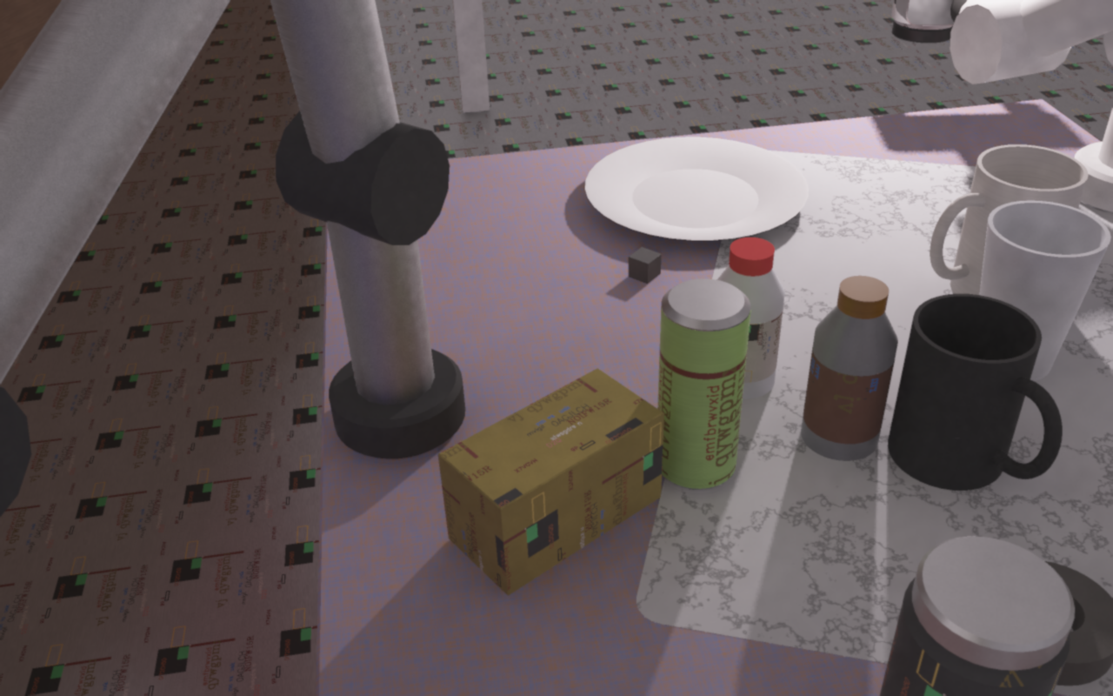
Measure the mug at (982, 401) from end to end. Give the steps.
Actual size ≈ 12.3 cm
Edge pixels: (964, 489), (1003, 301)
Size in pixels = √((1003 − 964)² + (489 − 301)²) = 192 px
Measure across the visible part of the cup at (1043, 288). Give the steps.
Actual size ≈ 7.0 cm
Edge pixels: (983, 261), (1079, 305)
Size in pixels = √((1079 − 983)² + (305 − 261)²) = 106 px
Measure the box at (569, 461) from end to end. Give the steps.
Actual size ≈ 14.9 cm
Edge pixels: (449, 539), (655, 407)
Size in pixels = √((655 − 449)² + (539 − 407)²) = 245 px
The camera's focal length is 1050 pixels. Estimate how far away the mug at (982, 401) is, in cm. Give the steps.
Distance from the camera = focal length × actual size / size in pixels = 1050 × 12.3 / 192 = 67.3 cm
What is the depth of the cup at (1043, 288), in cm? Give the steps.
Distance from the camera = focal length × actual size / size in pixels = 1050 × 7.0 / 106 = 69.3 cm
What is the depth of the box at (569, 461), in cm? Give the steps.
Distance from the camera = focal length × actual size / size in pixels = 1050 × 14.9 / 245 = 63.9 cm
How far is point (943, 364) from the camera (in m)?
0.63
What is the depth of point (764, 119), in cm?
339.0
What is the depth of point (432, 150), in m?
0.63
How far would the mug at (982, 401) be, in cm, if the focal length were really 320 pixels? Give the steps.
Distance from the camera = focal length × actual size / size in pixels = 320 × 12.3 / 192 = 20.5 cm
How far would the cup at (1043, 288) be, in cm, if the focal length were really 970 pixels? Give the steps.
Distance from the camera = focal length × actual size / size in pixels = 970 × 7.0 / 106 = 64.1 cm
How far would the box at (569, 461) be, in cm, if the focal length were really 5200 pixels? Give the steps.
Distance from the camera = focal length × actual size / size in pixels = 5200 × 14.9 / 245 = 316.2 cm
